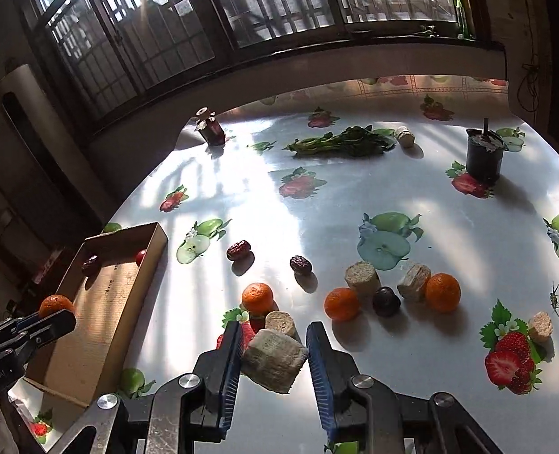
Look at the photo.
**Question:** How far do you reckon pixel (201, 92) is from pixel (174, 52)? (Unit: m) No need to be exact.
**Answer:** 0.45 meters

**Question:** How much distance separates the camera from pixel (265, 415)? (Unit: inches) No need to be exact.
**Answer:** 8 inches

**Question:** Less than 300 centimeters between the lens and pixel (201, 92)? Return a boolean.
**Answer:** True

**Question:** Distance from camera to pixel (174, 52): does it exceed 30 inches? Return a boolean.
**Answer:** True

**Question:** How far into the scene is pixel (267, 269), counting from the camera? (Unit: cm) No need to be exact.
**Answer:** 32 centimeters

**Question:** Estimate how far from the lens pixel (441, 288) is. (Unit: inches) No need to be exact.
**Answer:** 8 inches

